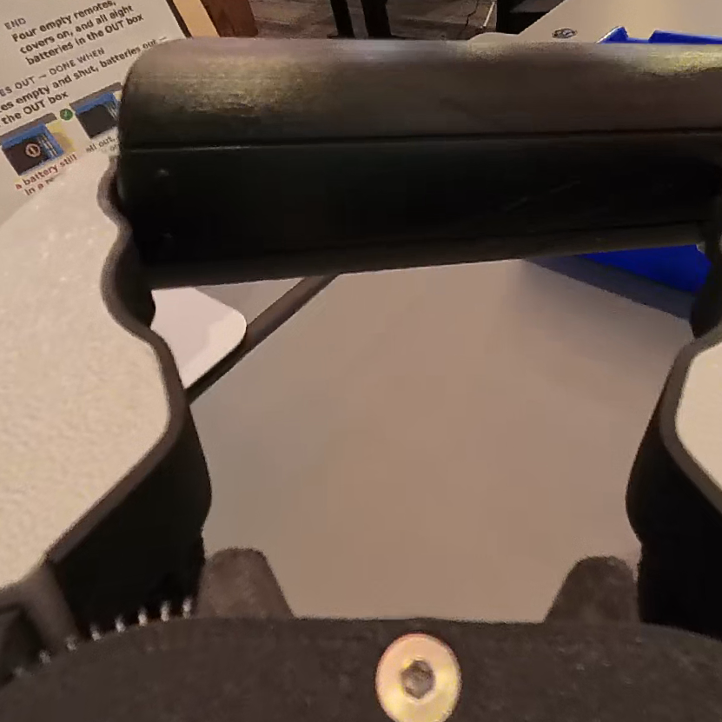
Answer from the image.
Work out how far the surface at (546,578) is from the surface at (493,712).
1: 33.2cm
2: 53.3cm
3: 85.5cm
4: 137.2cm
1
Work out how far the surface at (69,146) is from the surface at (425,182).
1: 34.4cm
2: 66.6cm
1
Work out how far the surface at (509,6) is from the surface at (48,635).
1: 145.0cm
2: 223.2cm
1
what is distance of the surface at (493,712) to the camera
1: 3.0cm
2: 5.5cm
2
I want to know how far the surface at (69,146) is from the camera.
1: 111.2cm
2: 23.2cm
3: 65.9cm
4: 39.1cm
4
what is distance of the surface at (509,6) to the camera
1: 203.9cm
2: 126.8cm
2
Check whether the distance from the camera to the surface at (618,426) exceeds 20cm.
1: No
2: Yes
2
